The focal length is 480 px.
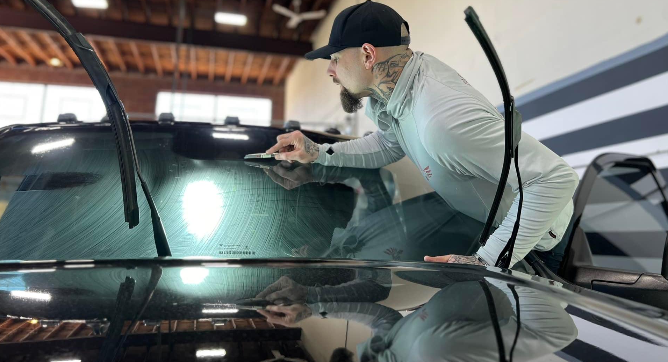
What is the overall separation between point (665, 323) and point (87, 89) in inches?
462

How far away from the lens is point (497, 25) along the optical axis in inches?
155

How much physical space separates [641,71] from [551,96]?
74 cm

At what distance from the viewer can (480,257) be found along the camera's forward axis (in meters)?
1.08

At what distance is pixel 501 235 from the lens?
1.09 metres

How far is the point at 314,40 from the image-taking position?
10.4m

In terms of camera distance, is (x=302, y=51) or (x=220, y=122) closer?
(x=220, y=122)

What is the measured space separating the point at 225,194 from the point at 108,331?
0.63 m

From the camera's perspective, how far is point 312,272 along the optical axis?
85 cm

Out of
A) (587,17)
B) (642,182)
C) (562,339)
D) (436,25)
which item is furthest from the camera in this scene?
(436,25)

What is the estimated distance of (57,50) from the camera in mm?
11529

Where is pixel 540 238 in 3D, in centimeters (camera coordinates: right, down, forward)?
(51, 14, 117)

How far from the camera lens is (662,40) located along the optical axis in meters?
2.46

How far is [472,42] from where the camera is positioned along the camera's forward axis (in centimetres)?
431

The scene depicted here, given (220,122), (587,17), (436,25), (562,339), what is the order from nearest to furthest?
(562,339)
(220,122)
(587,17)
(436,25)

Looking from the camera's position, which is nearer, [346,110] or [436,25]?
[346,110]

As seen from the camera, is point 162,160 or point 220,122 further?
point 220,122

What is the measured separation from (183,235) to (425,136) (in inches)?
25.5

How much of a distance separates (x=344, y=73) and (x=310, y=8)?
8.83 meters

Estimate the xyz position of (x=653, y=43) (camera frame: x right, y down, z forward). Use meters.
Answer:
(1.69, -0.73, 2.50)

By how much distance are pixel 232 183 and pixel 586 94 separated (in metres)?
2.64

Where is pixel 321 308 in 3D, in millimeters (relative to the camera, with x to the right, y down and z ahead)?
(-17, 178, 665)

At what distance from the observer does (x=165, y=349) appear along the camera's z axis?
52cm
